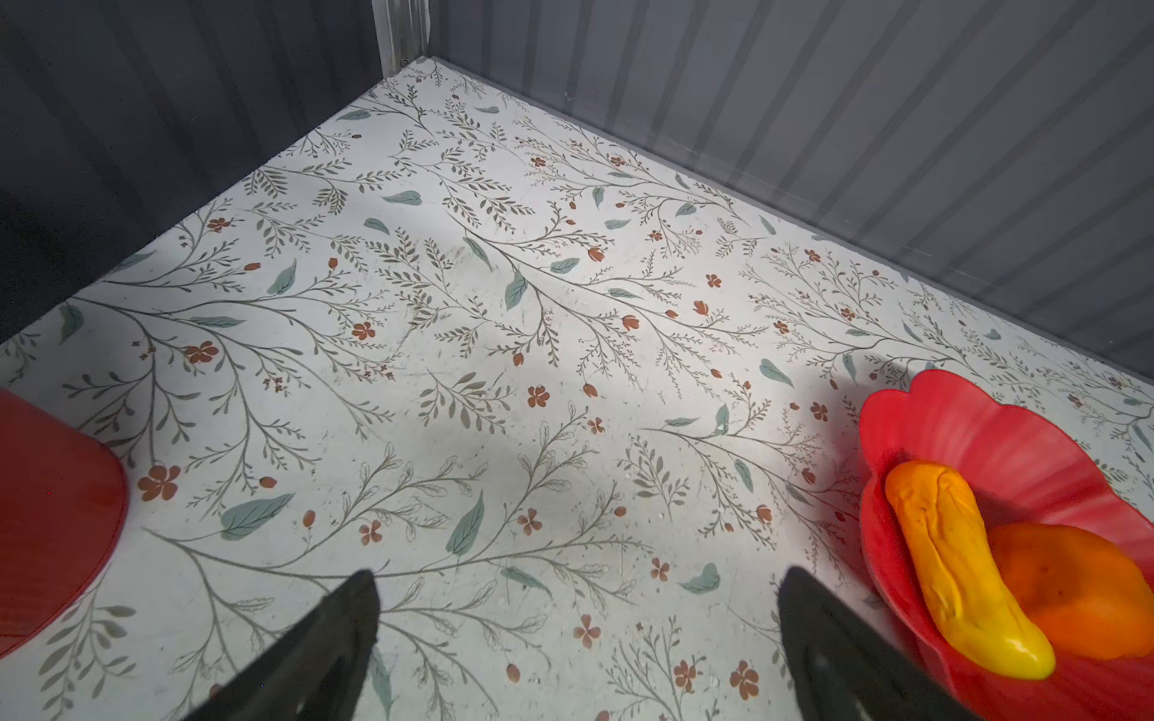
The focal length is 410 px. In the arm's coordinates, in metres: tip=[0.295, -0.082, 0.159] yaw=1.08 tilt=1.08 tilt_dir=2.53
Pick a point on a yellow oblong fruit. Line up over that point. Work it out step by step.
Yellow oblong fruit: pixel (983, 624)
Going straight down, the gripper lands at: (509, 630)
Error right in the image ≈ 0.270 m
Error up in the image ≈ 0.002 m
Image right, in the arm's axes = (cos(yaw), sin(yaw)) = (cos(1.08), sin(1.08)) = (0.471, 0.882)
Image up, in the arm's axes = (-sin(yaw), cos(yaw)) = (-0.882, 0.471)
Move = error right × image right + error up × image up = 0.270 × (0.471, 0.882) + 0.002 × (-0.882, 0.471) = (0.125, 0.239) m
Target = tip + move = (0.295, -0.082) + (0.125, 0.239) = (0.420, 0.157) m
Length of the move = √(0.125² + 0.239²) = 0.270 m
Already lined up (within 0.02 m)? 0.270 ≥ 0.02, so no
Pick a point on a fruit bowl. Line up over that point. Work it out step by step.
Fruit bowl: pixel (1031, 474)
Going straight down, the gripper lands at: (509, 630)
Error right in the image ≈ 0.394 m
Error up in the image ≈ 0.096 m
Image right, in the arm's axes = (cos(yaw), sin(yaw)) = (cos(1.08), sin(1.08)) = (0.471, 0.882)
Image up, in the arm's axes = (-sin(yaw), cos(yaw)) = (-0.882, 0.471)
Move = error right × image right + error up × image up = 0.394 × (0.471, 0.882) + 0.096 × (-0.882, 0.471) = (0.101, 0.393) m
Target = tip + move = (0.295, -0.082) + (0.101, 0.393) = (0.396, 0.311) m
Length of the move = √(0.101² + 0.393²) = 0.406 m
Already lined up (within 0.02 m)? 0.406 ≥ 0.02, so no
